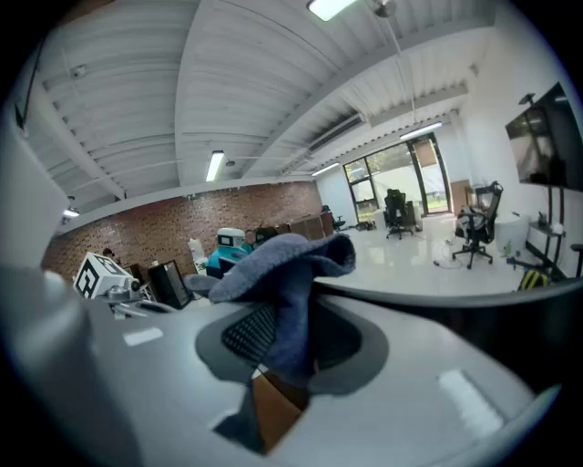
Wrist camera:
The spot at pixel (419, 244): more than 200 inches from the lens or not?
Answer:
no
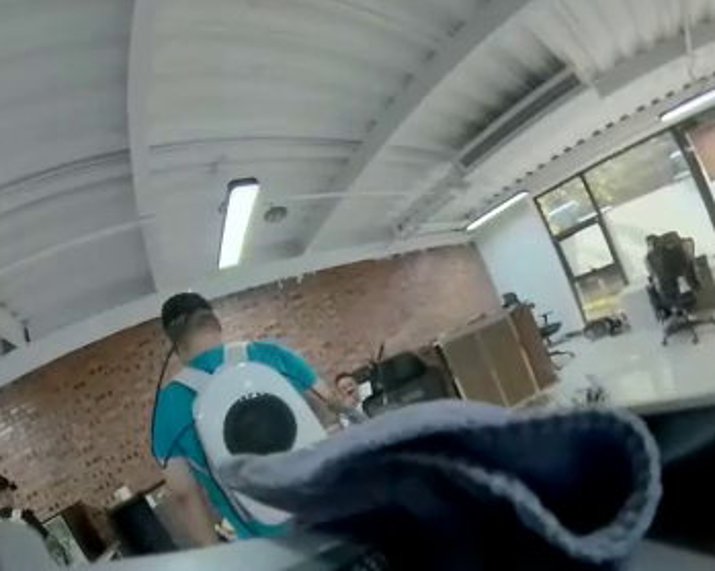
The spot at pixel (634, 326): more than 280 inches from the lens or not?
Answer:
no
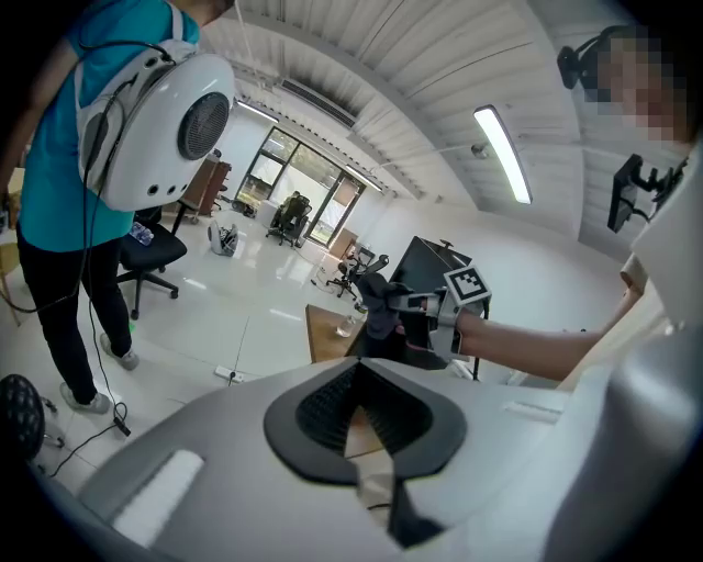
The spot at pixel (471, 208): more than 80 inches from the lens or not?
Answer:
yes
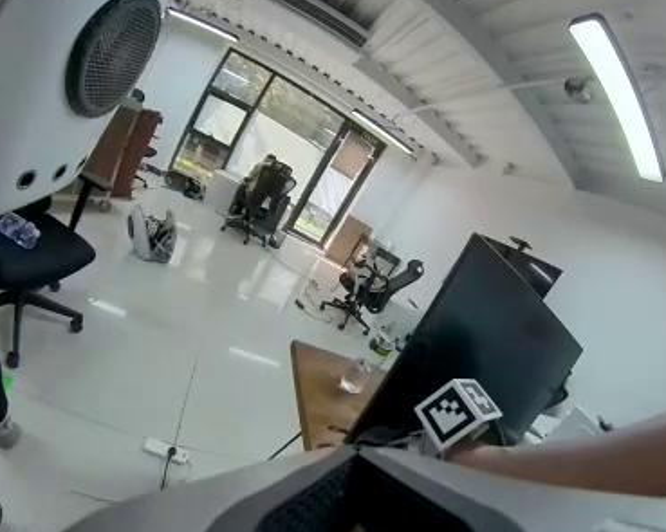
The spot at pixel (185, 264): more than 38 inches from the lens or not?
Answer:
yes
